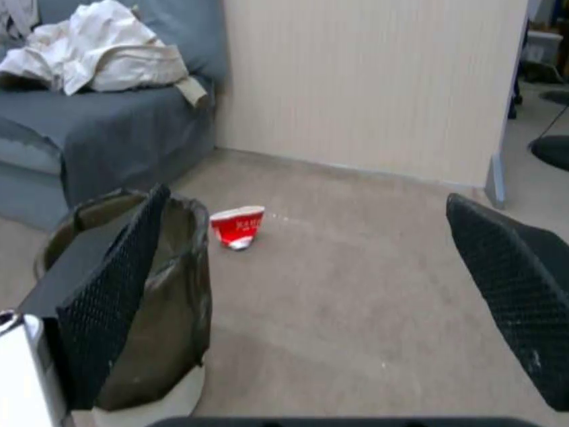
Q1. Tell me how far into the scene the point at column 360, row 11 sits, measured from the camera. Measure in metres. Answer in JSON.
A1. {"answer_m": 1.21}

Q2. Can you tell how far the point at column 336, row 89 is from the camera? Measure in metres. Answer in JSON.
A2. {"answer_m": 1.33}

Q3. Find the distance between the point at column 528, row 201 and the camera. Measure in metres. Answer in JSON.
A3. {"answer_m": 1.18}

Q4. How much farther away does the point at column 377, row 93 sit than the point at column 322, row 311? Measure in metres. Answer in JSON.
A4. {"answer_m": 0.52}

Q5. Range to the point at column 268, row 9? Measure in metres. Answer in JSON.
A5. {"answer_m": 1.32}

